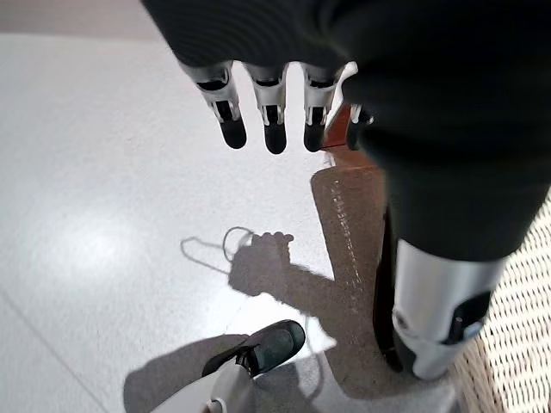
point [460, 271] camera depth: 7 cm
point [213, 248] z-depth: 56 cm
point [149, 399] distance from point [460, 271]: 57 cm
